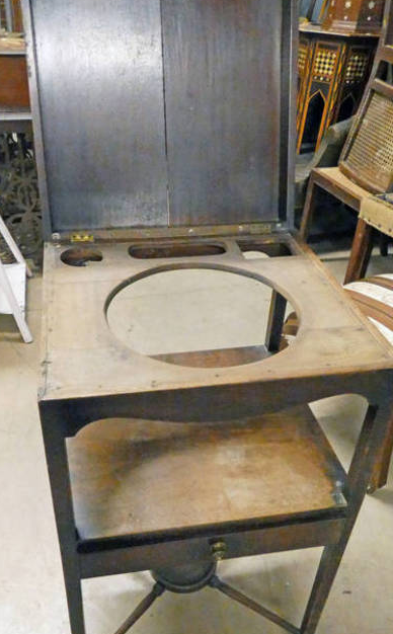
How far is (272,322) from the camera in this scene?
1446 millimetres

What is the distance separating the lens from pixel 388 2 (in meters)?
2.38

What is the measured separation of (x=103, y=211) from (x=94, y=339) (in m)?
0.39

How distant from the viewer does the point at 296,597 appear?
1.25 meters

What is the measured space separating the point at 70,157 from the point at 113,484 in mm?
587

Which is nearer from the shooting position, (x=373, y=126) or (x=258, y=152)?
(x=258, y=152)

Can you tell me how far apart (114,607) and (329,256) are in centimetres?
209

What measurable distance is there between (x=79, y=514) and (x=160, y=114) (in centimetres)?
72

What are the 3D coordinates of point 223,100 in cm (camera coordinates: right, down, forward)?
(5, -41, 106)

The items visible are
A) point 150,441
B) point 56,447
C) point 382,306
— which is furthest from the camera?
point 382,306

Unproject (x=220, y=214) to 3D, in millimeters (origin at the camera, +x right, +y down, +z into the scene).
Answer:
(47, -203, 1102)

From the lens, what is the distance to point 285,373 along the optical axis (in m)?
0.68

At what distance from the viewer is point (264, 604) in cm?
123

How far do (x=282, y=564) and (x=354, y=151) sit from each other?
173 cm

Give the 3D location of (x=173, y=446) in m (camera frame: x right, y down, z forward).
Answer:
(-0.04, 0.23, 0.97)

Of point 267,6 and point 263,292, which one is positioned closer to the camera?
point 267,6

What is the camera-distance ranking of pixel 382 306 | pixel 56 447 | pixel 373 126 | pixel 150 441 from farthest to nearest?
pixel 373 126 → pixel 382 306 → pixel 150 441 → pixel 56 447

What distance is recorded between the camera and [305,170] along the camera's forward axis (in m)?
2.88

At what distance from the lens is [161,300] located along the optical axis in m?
2.37

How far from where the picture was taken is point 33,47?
3.17 feet

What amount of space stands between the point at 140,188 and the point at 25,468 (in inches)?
35.7

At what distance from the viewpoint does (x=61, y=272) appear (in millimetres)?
907

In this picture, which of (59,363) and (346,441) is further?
(346,441)
